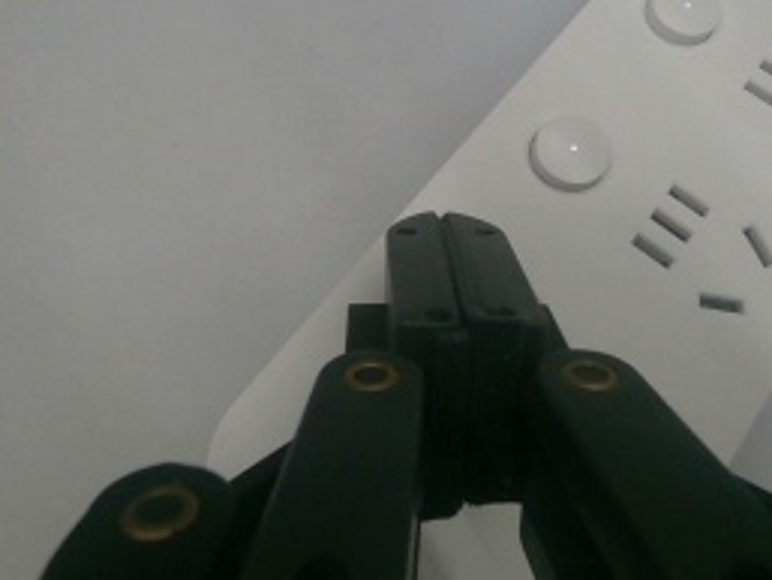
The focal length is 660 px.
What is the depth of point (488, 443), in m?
0.072
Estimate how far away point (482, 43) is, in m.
0.168
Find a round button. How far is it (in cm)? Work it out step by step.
Position in the image: (569, 157)
Opposite edges: (530, 153), (608, 153)
Apparent size = 608 − 530 = 78 px
Actual size ≈ 1.4 cm
Depth = focal length × actual size / apparent size = 660 × 1.4 / 78 = 11.8 cm
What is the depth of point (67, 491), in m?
0.128
